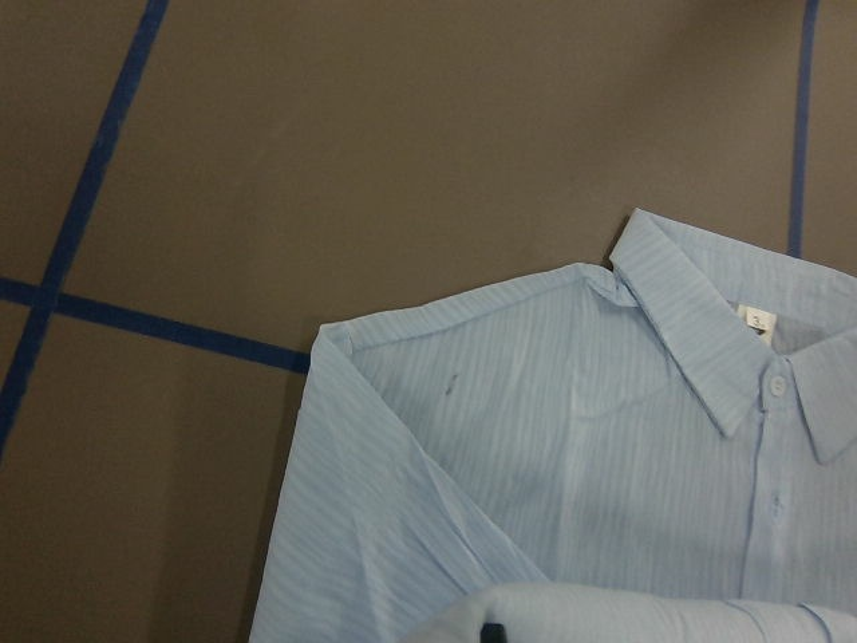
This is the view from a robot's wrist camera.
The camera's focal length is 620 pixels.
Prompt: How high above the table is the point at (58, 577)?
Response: About 0 millimeters

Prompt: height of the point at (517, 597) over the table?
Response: About 95 millimeters

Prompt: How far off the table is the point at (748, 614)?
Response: About 63 millimeters

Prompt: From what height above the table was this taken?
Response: About 310 millimeters

